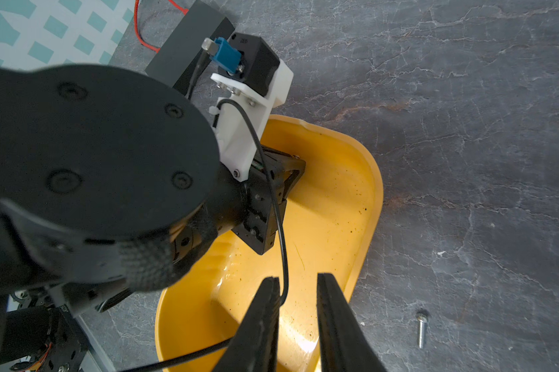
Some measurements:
In this wrist-cam shot, is the screw seen at <423, 318> right of the fingers? Yes or no?
yes

up or down, gripper frame, gripper line to the screw seen at <423, 318>, how far
(in mm)
You need 106 millimetres down.

tcp to the screw seen at <423, 318> along the approach axis, how far
(in mm)
54 millimetres from the fingertips.

